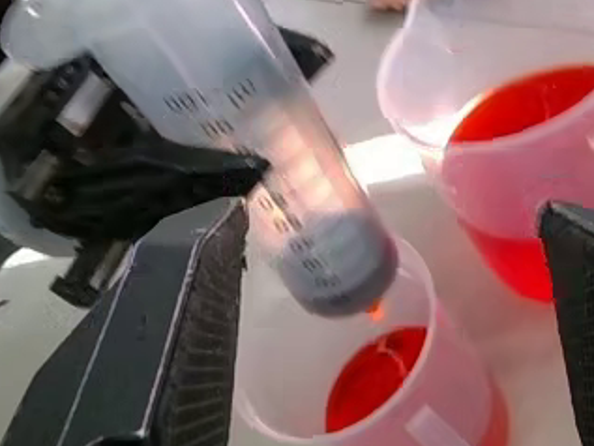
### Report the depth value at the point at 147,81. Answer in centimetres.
Approximately 17.2 centimetres

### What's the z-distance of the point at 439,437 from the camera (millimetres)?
Approximately 235 millimetres

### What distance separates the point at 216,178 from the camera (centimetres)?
Approximately 19.1 centimetres

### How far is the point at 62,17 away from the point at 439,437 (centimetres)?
Approximately 16.6 centimetres

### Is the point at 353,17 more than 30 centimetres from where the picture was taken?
Yes

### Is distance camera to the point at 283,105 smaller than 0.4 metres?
Yes

